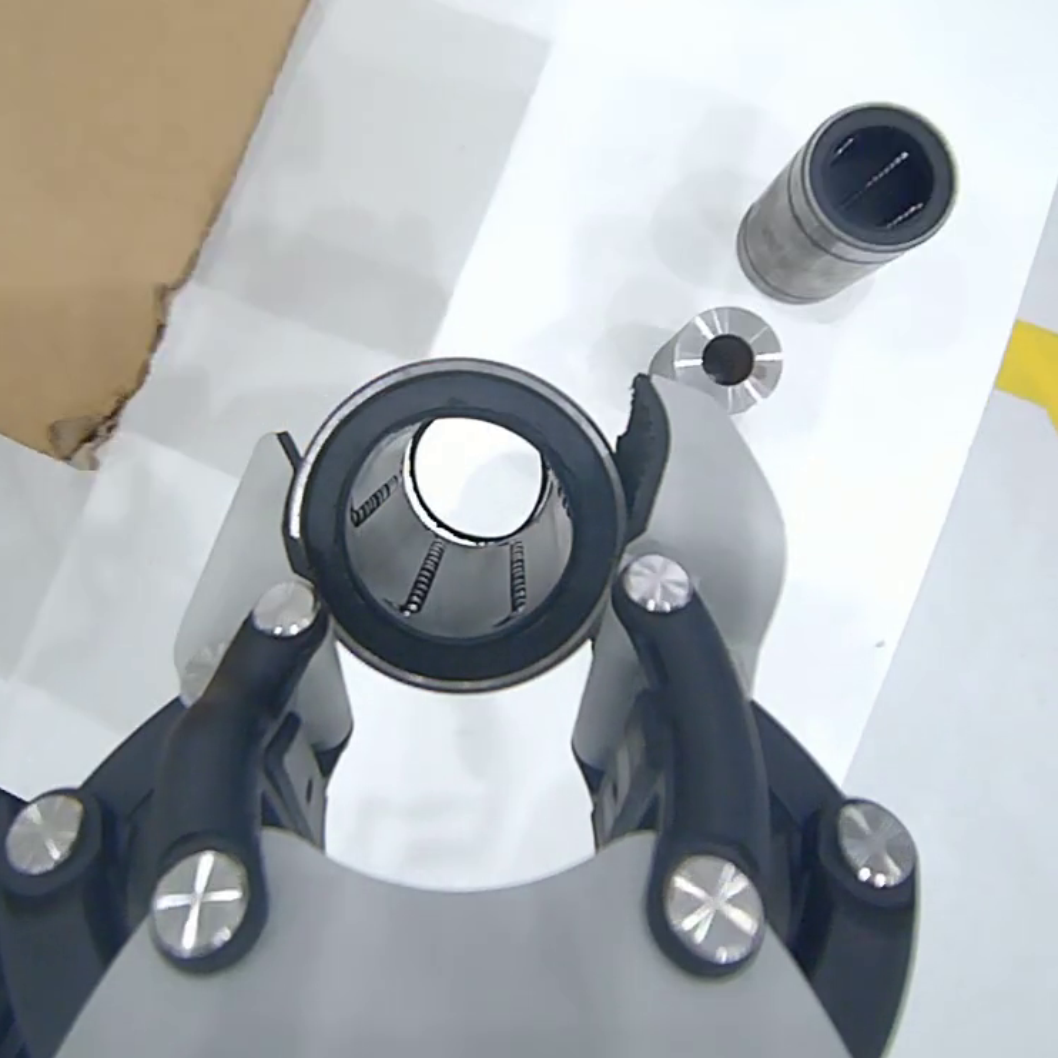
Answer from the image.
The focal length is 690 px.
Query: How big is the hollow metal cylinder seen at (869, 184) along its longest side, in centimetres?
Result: about 8.1cm
